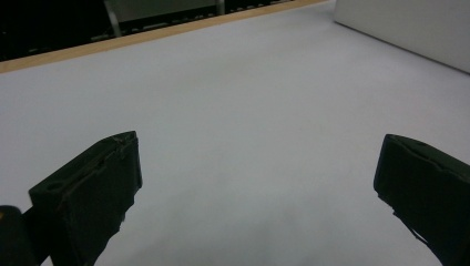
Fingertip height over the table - 7.6 cm
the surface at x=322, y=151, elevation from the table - 0.0 cm
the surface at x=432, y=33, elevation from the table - 3.5 cm
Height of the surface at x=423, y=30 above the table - 3.6 cm
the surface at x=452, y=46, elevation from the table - 2.8 cm
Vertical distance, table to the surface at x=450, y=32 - 4.3 cm
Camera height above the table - 15.8 cm
